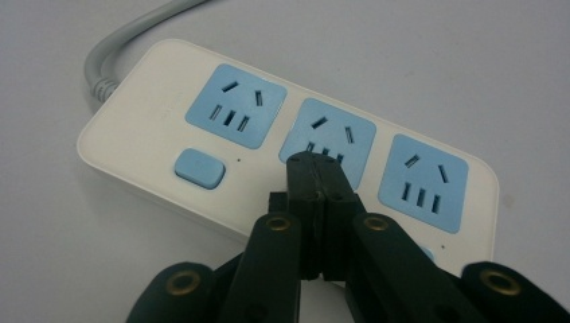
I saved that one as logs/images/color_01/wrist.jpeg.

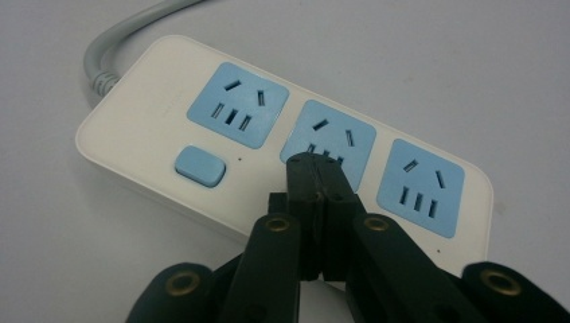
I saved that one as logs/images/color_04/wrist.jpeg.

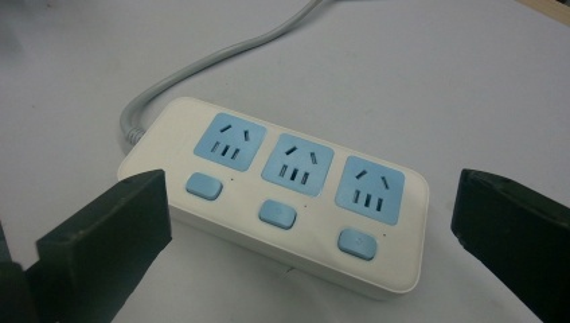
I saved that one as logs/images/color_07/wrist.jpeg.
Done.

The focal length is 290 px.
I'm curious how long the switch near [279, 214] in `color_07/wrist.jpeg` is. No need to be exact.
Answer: 18 millimetres.
